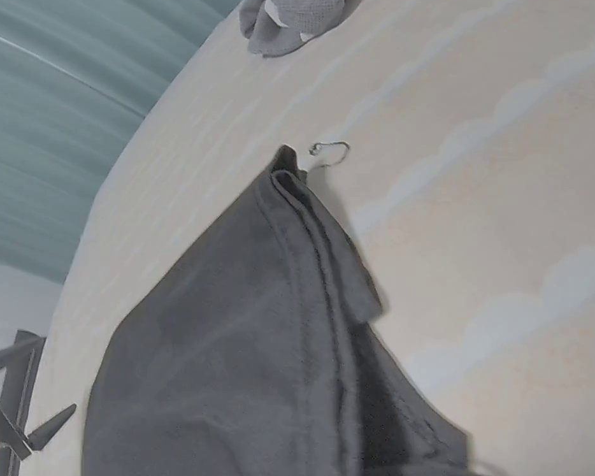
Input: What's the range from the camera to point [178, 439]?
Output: 16.0 cm.
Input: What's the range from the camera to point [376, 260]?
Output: 13.5 cm.
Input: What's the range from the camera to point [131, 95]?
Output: 148.2 cm.
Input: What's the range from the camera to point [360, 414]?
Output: 9.6 cm.
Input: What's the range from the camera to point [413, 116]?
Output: 16.3 cm.
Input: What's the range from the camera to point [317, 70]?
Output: 27.0 cm.
